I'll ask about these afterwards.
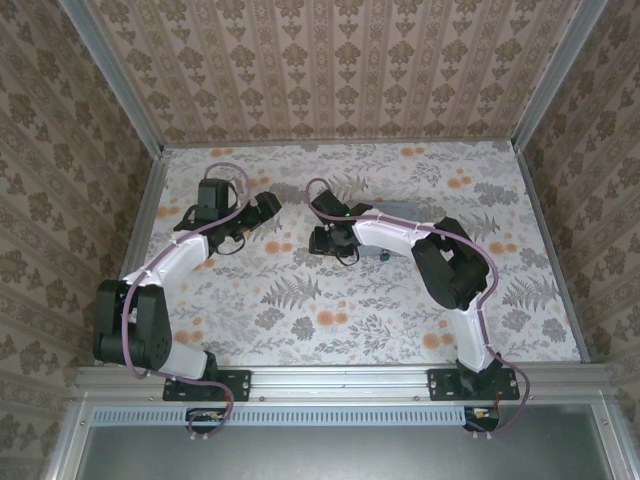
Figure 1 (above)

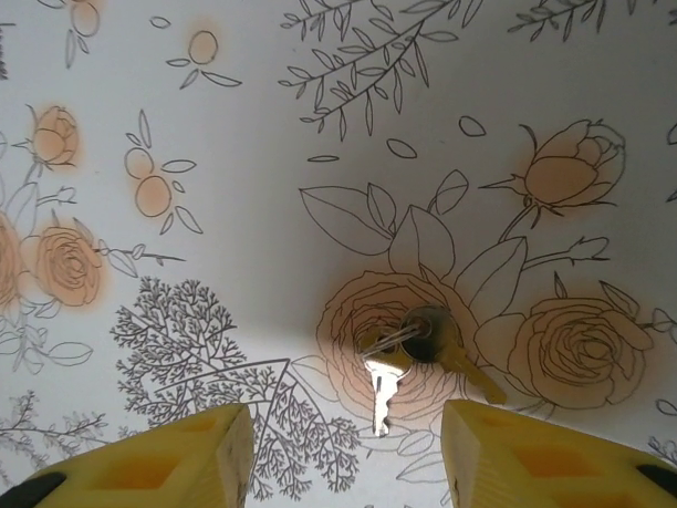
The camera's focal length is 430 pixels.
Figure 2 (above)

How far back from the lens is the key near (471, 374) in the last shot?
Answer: approximately 10.1 cm
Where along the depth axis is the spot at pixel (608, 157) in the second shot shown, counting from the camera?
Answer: approximately 8.5 cm
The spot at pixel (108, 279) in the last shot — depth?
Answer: approximately 13.3 cm
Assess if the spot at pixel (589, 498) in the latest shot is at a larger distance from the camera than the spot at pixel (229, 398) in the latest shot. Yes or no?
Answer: no
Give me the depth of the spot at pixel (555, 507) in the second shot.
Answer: approximately 5.5 cm
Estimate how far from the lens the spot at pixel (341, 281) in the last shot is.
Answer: approximately 10.8 cm
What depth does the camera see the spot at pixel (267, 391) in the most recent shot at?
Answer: approximately 12.1 cm
